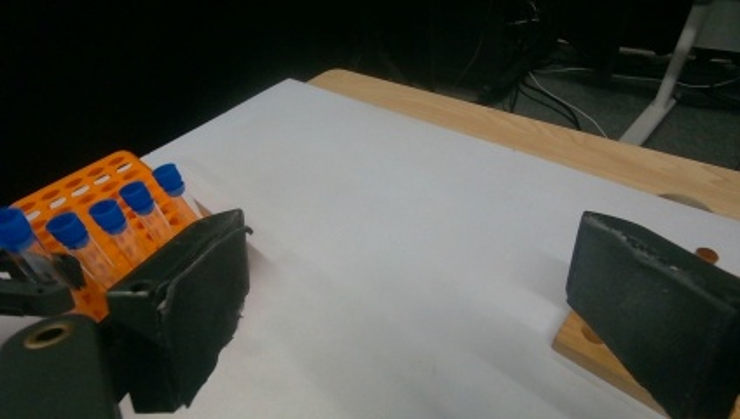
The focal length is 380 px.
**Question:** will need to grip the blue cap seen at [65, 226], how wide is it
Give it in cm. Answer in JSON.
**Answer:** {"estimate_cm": 1.6}

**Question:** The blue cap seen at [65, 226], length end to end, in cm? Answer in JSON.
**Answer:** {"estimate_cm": 2.6}

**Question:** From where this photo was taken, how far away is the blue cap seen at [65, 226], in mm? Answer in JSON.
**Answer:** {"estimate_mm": 230}

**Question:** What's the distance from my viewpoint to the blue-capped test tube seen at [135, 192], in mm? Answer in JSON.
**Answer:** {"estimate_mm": 240}

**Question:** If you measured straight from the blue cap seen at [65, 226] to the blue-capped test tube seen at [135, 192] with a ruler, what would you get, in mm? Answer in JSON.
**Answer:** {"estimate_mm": 43}

